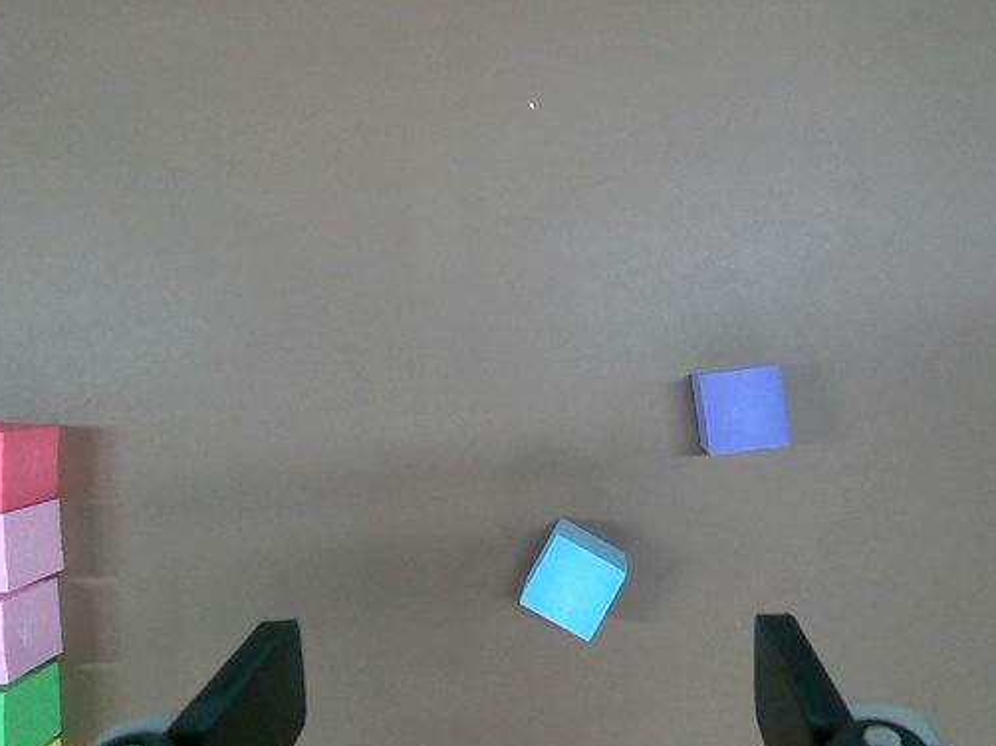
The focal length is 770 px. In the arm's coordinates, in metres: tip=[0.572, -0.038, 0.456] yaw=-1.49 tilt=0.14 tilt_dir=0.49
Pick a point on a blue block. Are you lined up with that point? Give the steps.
Blue block: pixel (578, 576)
Where the gripper would land: (592, 428)
Error right in the picture ≈ -0.010 m
Error up in the picture ≈ -0.103 m
Picture right, in the arm's axes = (cos(yaw), sin(yaw)) = (cos(-1.49), sin(-1.49)) = (0.081, -0.997)
Picture up, in the arm's axes = (-sin(yaw), cos(yaw)) = (0.997, 0.081)
Move = error right × picture right + error up × picture up = -0.010 × (0.081, -0.997) + (-0.103) × (0.997, 0.081) = (-0.104, 0.002) m
Target = tip + move = (0.572, -0.038) + (-0.104, 0.002) = (0.468, -0.036) m
Distance to move = √((-0.104)² + 0.002²) = 0.104 m
Lined up (within 0.02 m)? 0.104 ≥ 0.02, so no
